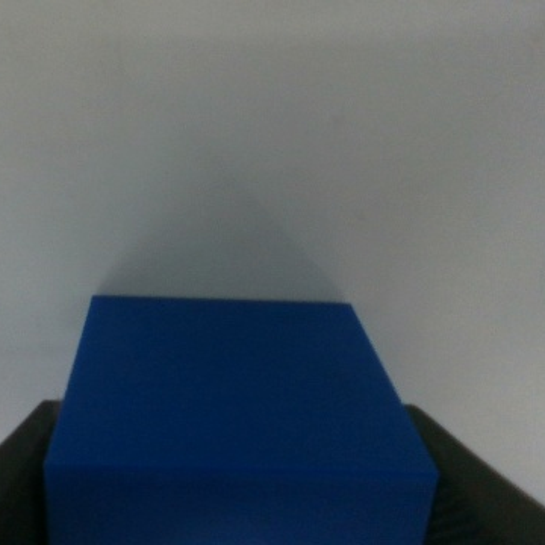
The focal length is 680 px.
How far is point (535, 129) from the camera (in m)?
0.132
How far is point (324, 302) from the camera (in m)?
0.147
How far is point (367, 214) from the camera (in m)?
0.140
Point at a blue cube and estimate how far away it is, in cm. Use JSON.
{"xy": [235, 439], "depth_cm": 10.1}
